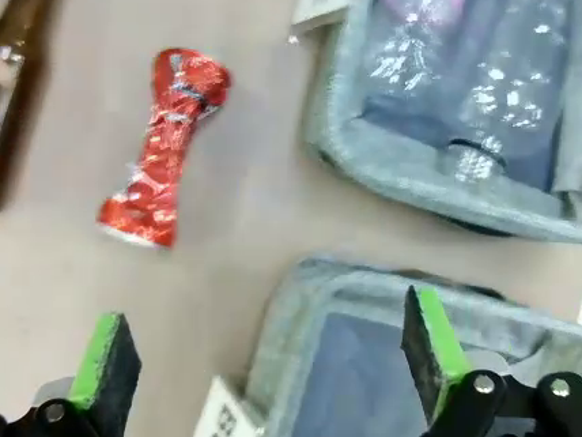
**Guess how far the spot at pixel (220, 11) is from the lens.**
32.3 cm

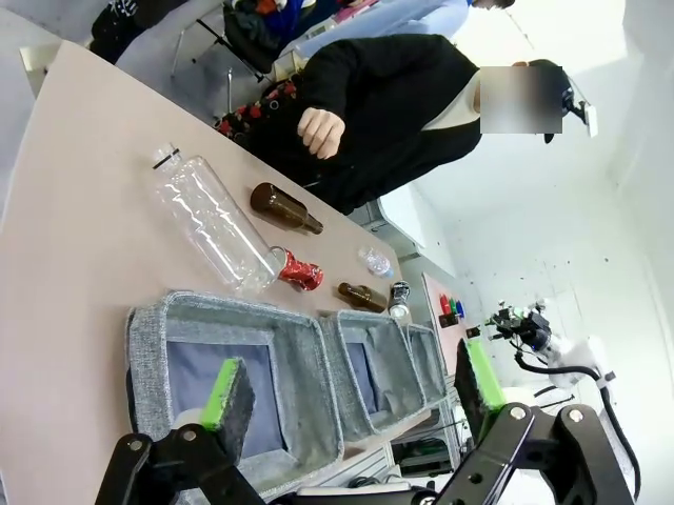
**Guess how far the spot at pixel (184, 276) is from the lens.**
46.9 cm

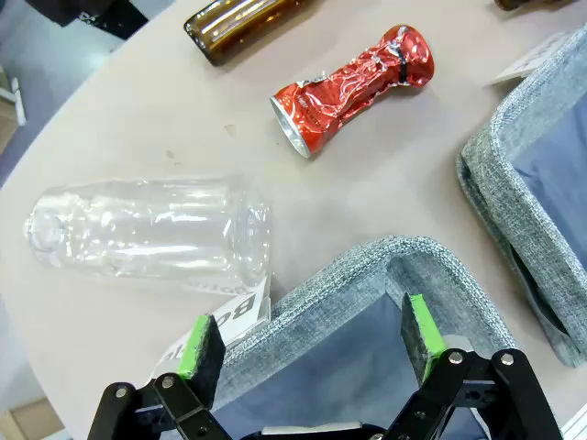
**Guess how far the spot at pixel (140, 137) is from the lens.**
28.5 cm

